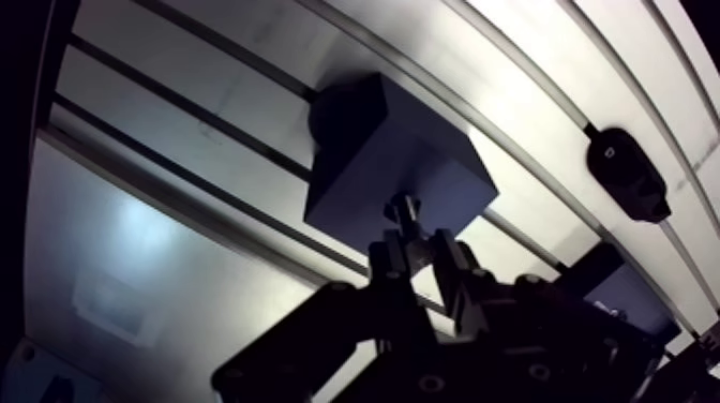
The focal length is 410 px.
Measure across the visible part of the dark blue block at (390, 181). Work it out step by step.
True span ≈ 10.9 cm
Edges: (309, 122), (458, 231)
Span in the image = √((458 - 309)² + (231 - 122)²) = 185 px
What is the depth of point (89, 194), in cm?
27.8
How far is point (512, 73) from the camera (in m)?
0.236
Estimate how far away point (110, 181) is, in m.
0.273
